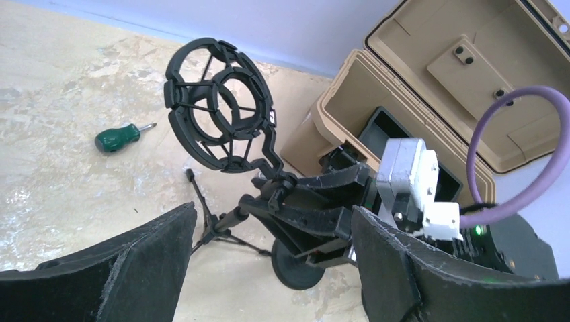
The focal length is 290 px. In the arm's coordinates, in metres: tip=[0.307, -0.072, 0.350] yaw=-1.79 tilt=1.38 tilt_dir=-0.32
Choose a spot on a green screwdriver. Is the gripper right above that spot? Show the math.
Green screwdriver: at (111, 140)
Going straight down, the gripper lands at: (169, 283)
Offset right in the picture ≈ -0.120 m
Offset up in the picture ≈ 0.181 m
Picture right, in the arm's axes = (cos(yaw), sin(yaw)) = (cos(-1.79), sin(-1.79)) = (-0.217, -0.976)
Picture up, in the arm's axes = (-sin(yaw), cos(yaw)) = (0.976, -0.217)
Move = offset right × picture right + offset up × picture up = -0.120 × (-0.217, -0.976) + 0.181 × (0.976, -0.217) = (0.203, 0.078) m
New position = tip + move = (0.307, -0.072) + (0.203, 0.078) = (0.510, 0.006) m
Length of the move = √(0.203² + 0.078²) = 0.217 m
Lined up (within 0.02 m)? 0.217 ≥ 0.02, so no
